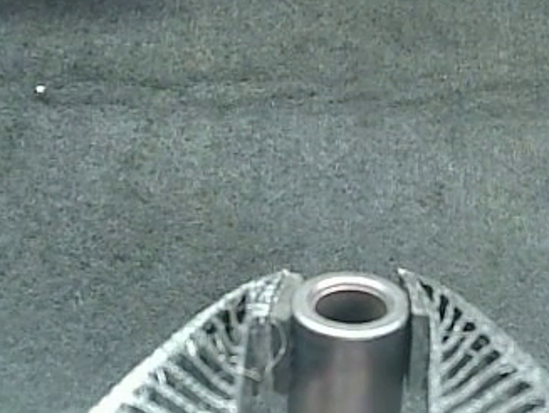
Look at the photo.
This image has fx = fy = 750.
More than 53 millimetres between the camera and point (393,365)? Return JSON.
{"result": true}
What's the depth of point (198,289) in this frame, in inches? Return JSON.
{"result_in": 8.3}
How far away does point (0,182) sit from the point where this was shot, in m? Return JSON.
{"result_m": 0.230}
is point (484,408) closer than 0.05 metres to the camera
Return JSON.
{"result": false}
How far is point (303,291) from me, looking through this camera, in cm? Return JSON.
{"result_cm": 12.2}
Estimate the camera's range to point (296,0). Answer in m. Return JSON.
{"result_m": 0.247}
